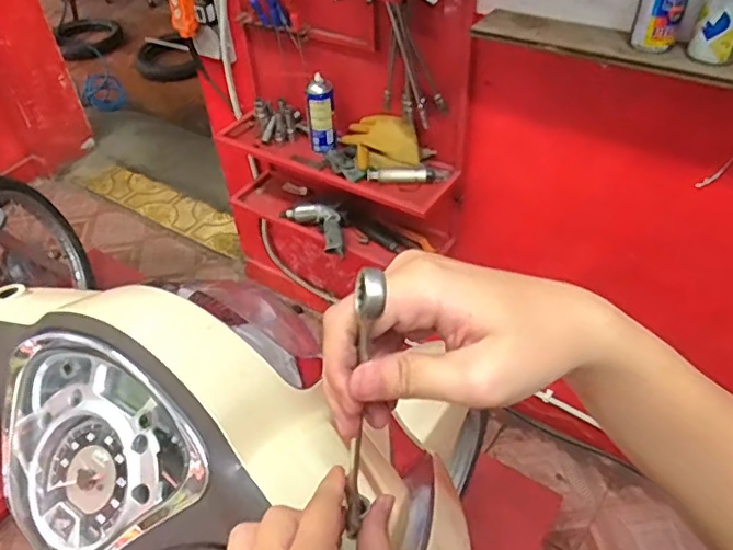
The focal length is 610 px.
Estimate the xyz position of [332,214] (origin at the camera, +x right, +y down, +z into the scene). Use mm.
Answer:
(-85, -149, 1498)

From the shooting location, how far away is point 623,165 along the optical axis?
1142 mm

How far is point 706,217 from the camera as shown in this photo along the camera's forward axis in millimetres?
1127

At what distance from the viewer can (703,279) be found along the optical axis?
121.1cm

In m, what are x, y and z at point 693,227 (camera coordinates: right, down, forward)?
(0.605, -0.088, 1.158)

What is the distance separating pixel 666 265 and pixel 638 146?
28.7 centimetres

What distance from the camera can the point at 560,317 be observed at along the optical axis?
0.934 feet

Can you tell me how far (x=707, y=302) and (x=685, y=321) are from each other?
0.214 ft

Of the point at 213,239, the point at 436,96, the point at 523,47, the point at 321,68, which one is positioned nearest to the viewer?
the point at 523,47

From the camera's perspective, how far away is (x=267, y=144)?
145.8 centimetres

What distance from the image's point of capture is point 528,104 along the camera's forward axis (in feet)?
3.765

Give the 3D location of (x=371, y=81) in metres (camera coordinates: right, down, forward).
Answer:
(0.011, -0.419, 1.327)

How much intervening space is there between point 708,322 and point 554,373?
3.763 ft

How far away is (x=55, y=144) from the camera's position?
2.531 meters

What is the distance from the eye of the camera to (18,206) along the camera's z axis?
1.765 meters

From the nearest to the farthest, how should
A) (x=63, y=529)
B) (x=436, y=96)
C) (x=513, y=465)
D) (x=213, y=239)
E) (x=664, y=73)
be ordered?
(x=63, y=529) → (x=664, y=73) → (x=436, y=96) → (x=513, y=465) → (x=213, y=239)

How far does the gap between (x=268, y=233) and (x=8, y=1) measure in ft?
4.408

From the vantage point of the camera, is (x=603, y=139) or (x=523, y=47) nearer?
(x=523, y=47)

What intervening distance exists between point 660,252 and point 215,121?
115.6 centimetres

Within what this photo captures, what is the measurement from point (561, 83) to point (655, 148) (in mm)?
196

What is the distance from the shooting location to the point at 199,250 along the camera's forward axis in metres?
2.284

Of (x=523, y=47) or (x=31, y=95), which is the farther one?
(x=31, y=95)

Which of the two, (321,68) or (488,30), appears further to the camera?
(321,68)
